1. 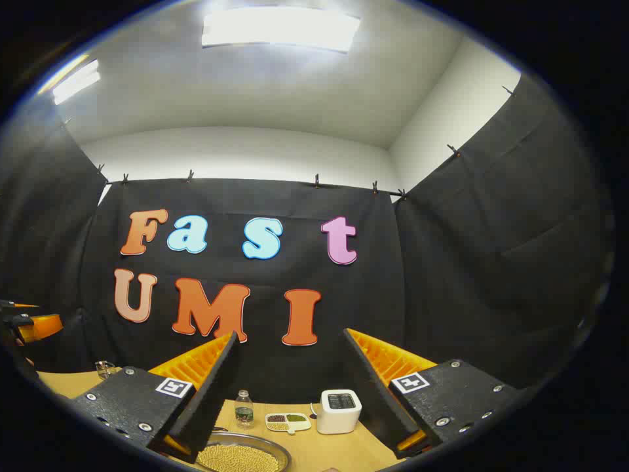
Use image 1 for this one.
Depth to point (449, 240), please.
Somewhere near 785 mm.
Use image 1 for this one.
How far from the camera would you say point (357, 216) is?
Approximately 1155 mm.
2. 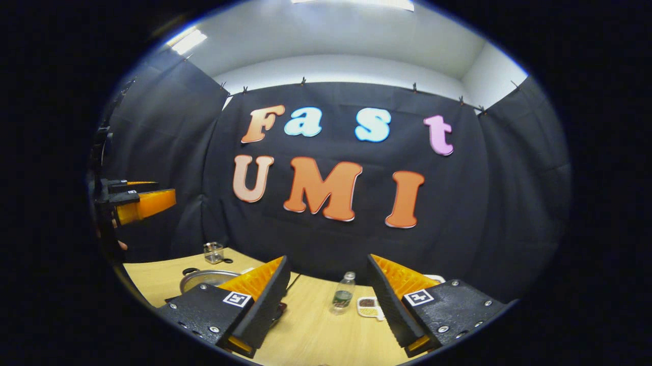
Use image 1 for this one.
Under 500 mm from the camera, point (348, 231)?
No.
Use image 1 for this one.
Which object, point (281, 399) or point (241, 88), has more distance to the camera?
Point (241, 88) is the more distant one.
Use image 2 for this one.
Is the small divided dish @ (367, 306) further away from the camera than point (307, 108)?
No.
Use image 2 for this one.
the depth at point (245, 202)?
That's 825 mm.
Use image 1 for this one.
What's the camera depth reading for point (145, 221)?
Somewhere near 829 mm.
